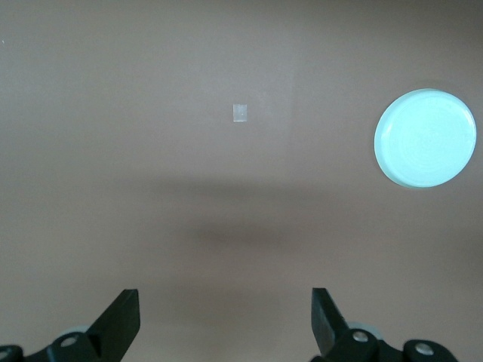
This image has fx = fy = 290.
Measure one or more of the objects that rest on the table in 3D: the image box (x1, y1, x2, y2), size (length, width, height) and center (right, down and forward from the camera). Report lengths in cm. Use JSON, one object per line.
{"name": "light blue plate", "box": [374, 89, 476, 188], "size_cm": [17.1, 16.9, 1.6], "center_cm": [32.6, -7.5, 51.8]}

